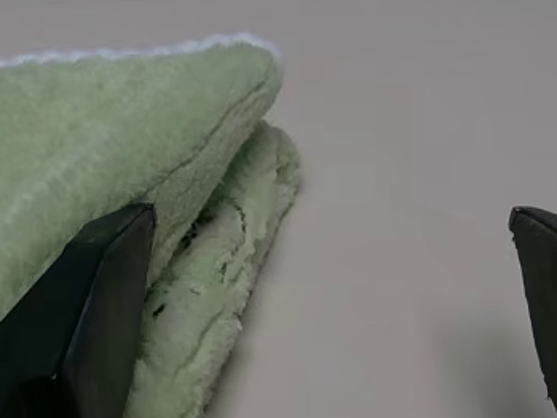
<question>how far point (182,211) from point (355,70)
Give it in centimetres.</question>
<answer>16.5</answer>
<question>please estimate depth for point (237,31)
Give it in centimetres.</question>
<answer>32.5</answer>
<question>What's the range from the camera to point (442,177)? Give it in centimetres.</question>
<answer>21.8</answer>
<question>distance from camera to point (221,139)? Give it in centimetres.</question>
<answer>15.4</answer>
<question>Tell which is farther away: point (355,70) or point (380,329).</question>
<answer>point (355,70)</answer>
<question>Estimate the camera's range to point (182,211). Give it in centimetres.</question>
<answer>14.3</answer>
<question>Tell me the distance from the viewpoint to point (184,375). Give it in centimetres.</question>
<answer>13.3</answer>
<question>For the log: distance between point (221,139) and point (237,31)? Give it in centimetres.</question>
<answer>18.8</answer>
